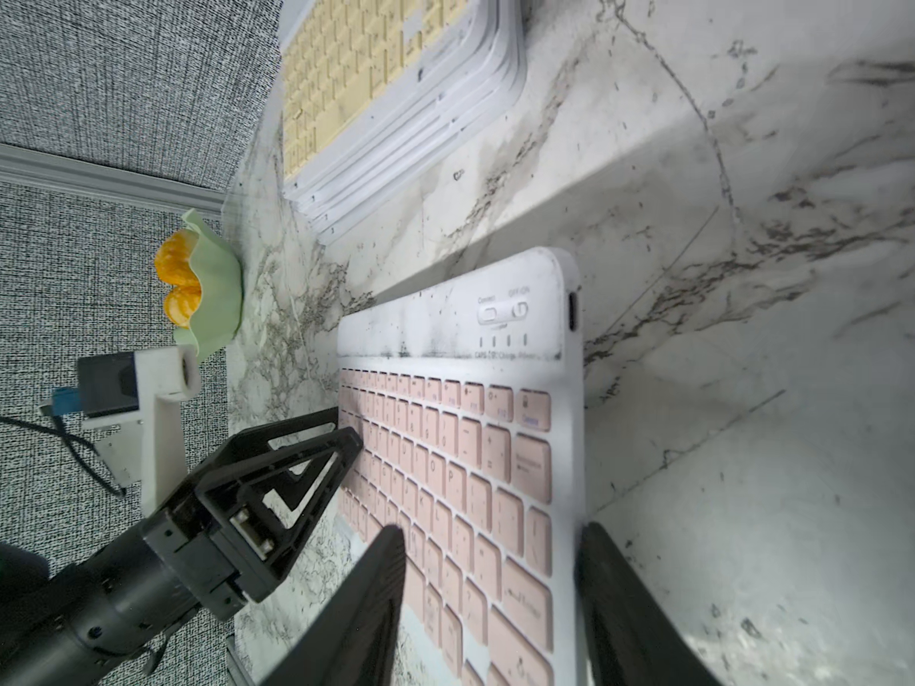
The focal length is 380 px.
1. Is 600 millimetres more than the distance from the fingertips to the yellow-keyed keypad located at x=351, y=51? Return a boolean.
true
